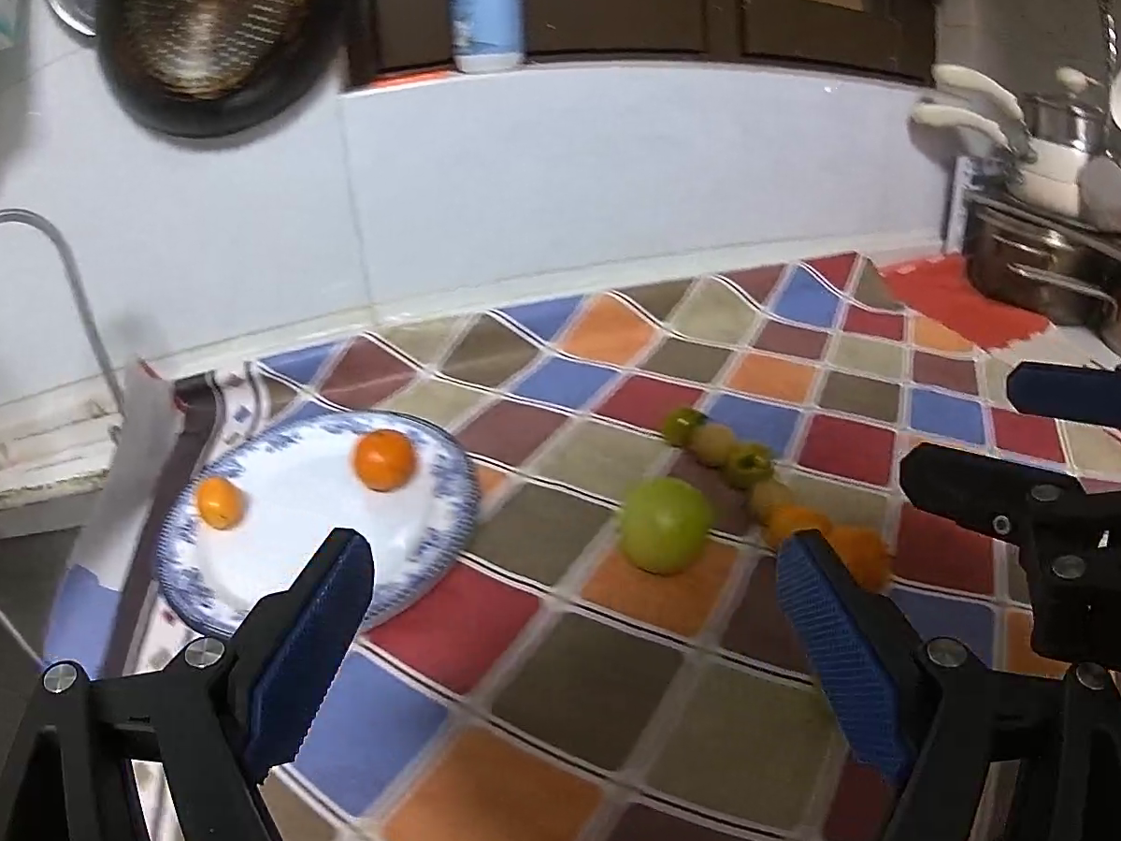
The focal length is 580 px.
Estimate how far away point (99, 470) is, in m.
0.38
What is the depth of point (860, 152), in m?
0.56
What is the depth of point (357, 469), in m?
0.34
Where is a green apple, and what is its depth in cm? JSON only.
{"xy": [664, 524], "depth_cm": 26.8}
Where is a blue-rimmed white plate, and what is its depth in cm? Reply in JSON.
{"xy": [286, 509], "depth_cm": 33.5}
